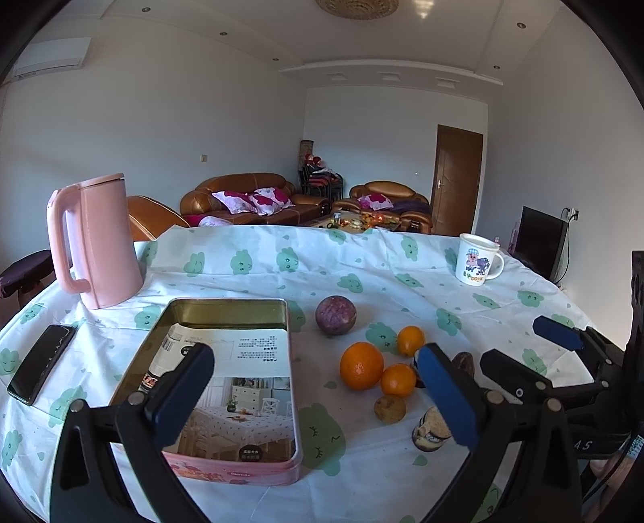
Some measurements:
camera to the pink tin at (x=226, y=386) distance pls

~0.21m

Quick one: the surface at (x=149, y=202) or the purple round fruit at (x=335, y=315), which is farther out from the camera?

The surface at (x=149, y=202)

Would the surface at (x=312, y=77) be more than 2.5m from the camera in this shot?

Yes

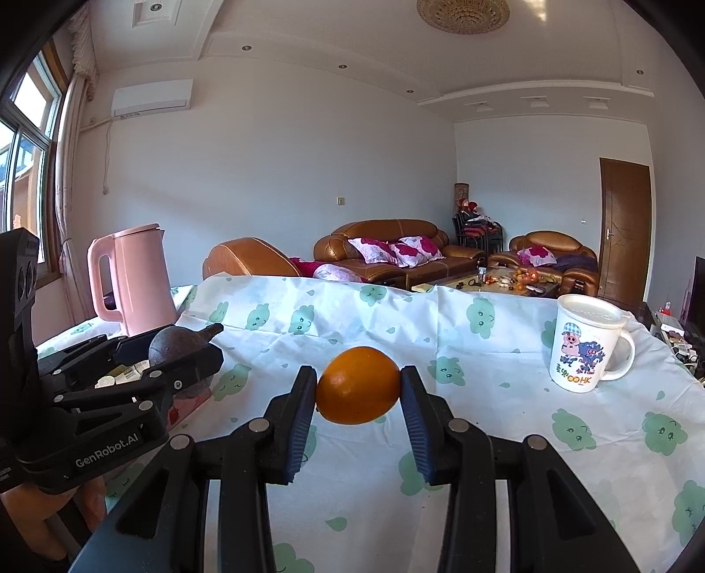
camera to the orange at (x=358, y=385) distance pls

~0.11m

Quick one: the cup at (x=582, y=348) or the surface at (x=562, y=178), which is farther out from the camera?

The surface at (x=562, y=178)

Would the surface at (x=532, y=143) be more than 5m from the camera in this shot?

No

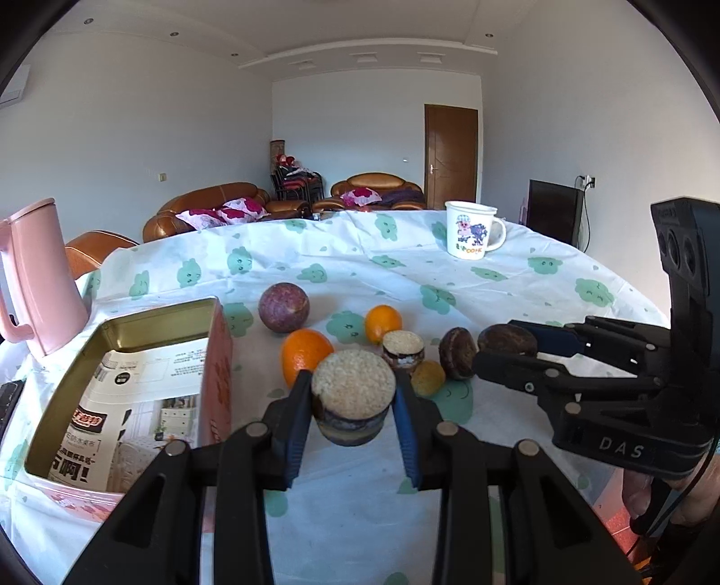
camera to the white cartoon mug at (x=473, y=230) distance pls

~0.44m

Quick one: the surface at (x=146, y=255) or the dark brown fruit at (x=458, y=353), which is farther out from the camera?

The surface at (x=146, y=255)

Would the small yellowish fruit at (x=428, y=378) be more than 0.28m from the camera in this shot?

No

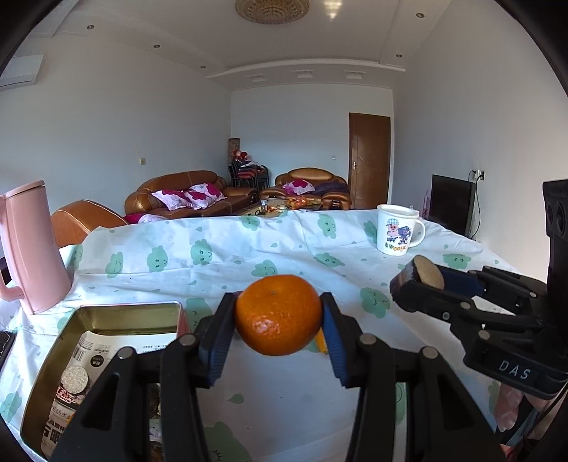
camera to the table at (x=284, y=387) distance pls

~0.16m

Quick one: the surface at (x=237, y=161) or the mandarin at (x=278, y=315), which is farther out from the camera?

The surface at (x=237, y=161)

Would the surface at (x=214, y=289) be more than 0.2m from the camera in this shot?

Yes

